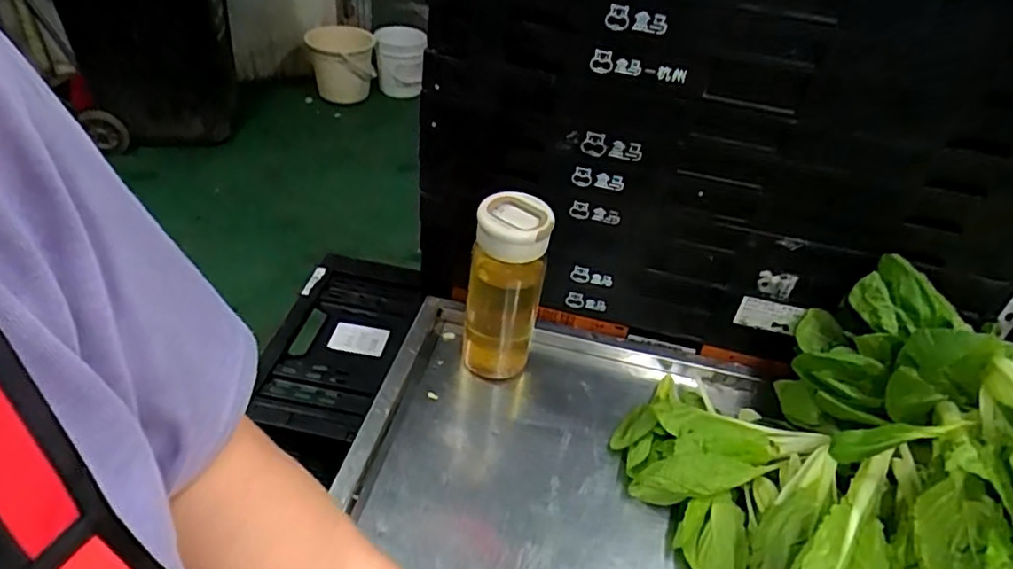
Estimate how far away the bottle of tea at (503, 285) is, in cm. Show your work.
Edges: (519, 191), (496, 380)
Actual size ≈ 19.5 cm
Size in the image = √((519 - 496)² + (380 - 191)²) = 190 px
Focal length ≈ 630 px
Depth = focal length × actual size / size in the image = 630 × 19.5 / 190 = 64.7 cm
